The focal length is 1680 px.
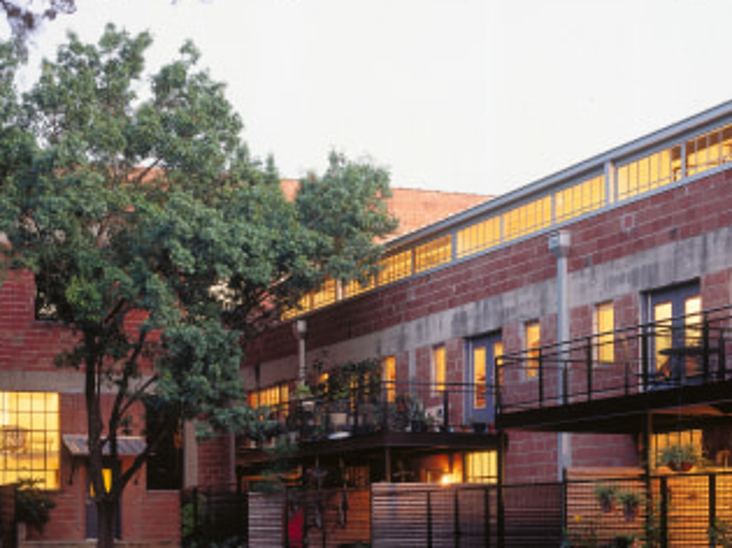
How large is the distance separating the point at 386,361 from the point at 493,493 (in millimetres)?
8419

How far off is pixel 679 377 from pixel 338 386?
1544 centimetres

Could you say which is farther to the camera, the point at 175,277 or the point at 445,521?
the point at 175,277

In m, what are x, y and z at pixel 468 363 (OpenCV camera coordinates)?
(2.11, 1.84, 34.99)

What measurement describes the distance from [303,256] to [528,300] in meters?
6.52

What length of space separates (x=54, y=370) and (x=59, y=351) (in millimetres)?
512

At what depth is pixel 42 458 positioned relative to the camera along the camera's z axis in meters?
44.5

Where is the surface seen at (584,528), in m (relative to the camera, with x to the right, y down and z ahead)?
(3.12, 3.63, 24.36)

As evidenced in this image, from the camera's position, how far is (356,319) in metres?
40.8

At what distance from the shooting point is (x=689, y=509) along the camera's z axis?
2176cm

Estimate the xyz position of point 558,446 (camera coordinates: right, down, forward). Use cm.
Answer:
(345, 309, 3045)

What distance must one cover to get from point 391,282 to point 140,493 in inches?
419

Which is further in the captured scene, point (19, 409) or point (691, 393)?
point (19, 409)

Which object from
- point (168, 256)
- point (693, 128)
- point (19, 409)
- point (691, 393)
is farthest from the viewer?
point (19, 409)

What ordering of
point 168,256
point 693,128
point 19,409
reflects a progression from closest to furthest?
point 693,128
point 168,256
point 19,409

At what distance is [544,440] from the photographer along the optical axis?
3099 centimetres

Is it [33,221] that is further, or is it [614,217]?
[33,221]

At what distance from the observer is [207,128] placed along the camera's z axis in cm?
3754

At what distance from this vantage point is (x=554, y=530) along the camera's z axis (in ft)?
92.8

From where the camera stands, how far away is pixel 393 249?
39.3 metres

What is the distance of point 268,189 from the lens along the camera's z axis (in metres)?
37.4

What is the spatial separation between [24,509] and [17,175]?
9.93m

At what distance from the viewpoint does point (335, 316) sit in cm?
4234
